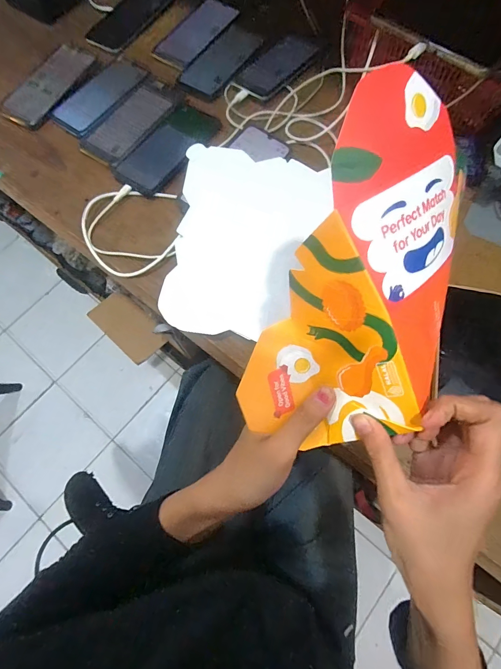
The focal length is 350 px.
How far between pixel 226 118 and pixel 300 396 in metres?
0.454

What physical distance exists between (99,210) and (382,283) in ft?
1.362

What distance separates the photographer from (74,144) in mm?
519

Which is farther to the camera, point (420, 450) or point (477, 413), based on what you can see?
point (420, 450)

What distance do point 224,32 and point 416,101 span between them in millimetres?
559

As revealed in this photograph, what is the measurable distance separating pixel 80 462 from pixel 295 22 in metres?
1.211

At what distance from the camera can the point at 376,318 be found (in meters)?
0.201

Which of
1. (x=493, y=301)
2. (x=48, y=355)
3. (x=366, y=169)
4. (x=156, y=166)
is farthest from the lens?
(x=48, y=355)

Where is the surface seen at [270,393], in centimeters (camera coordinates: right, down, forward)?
(1.4, 4.2, 24.7)

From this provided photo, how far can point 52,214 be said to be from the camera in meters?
0.486

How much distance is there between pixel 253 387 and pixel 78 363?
44.75 inches

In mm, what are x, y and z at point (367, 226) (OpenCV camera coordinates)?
(62, -57, 184)

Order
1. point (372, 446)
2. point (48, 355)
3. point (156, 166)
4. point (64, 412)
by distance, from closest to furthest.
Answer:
point (372, 446) → point (156, 166) → point (64, 412) → point (48, 355)

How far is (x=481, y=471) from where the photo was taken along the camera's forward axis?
19.3cm

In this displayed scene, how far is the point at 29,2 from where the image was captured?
59.2 centimetres

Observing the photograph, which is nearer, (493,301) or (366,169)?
(366,169)

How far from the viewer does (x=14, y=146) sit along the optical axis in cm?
51.2

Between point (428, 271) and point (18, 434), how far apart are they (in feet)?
4.191

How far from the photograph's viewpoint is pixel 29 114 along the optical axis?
522mm

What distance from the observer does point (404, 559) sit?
21.4cm

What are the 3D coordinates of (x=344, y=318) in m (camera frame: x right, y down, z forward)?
(0.057, -0.009, 0.211)

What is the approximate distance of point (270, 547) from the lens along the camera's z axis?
51.4cm
